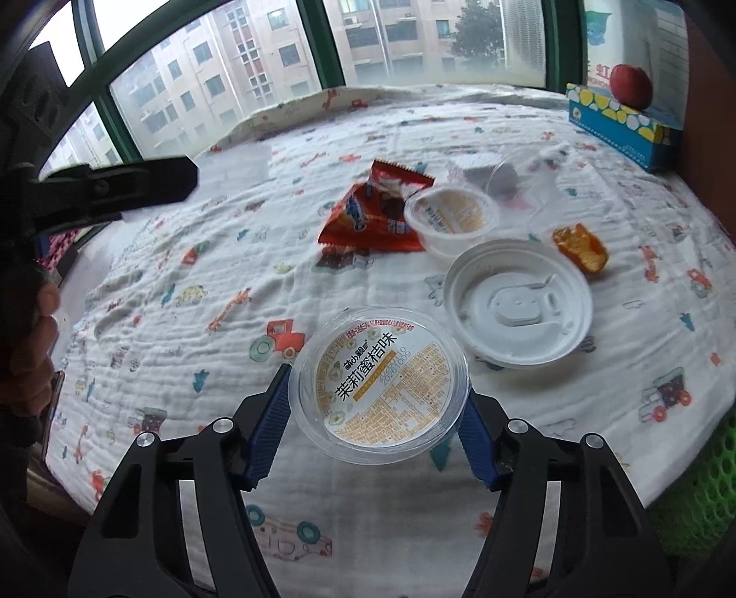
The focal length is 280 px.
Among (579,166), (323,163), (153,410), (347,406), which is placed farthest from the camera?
(323,163)

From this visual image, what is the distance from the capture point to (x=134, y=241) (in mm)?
410

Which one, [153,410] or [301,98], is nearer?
[153,410]

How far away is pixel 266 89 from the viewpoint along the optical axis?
0.515 meters

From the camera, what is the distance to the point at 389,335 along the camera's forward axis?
11.9 centimetres

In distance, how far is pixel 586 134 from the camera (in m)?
0.330

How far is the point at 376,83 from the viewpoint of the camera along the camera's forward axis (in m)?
0.536

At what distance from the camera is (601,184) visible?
9.09 inches

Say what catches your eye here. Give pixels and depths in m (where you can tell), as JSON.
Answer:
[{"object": "small clear cup", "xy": [453, 216]}, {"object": "gold wrapper", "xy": [580, 246], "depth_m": 0.165}, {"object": "clear jelly cup", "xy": [380, 377]}, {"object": "white plastic lid", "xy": [518, 306], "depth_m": 0.165}, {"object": "red snack wrapper", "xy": [368, 219], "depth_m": 0.215}]

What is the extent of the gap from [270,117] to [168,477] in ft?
2.276

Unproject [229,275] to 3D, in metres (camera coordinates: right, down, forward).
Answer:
(-0.135, -0.021, 0.250)

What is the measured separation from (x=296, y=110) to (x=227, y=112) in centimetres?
20.1

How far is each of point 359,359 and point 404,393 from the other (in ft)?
0.082

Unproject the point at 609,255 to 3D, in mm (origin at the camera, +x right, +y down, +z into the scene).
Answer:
(198, -35, 171)

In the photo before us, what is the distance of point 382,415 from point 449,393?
0.083 feet

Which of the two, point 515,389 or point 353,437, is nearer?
point 353,437

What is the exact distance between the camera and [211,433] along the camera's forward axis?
2.68 inches

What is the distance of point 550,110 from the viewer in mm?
424
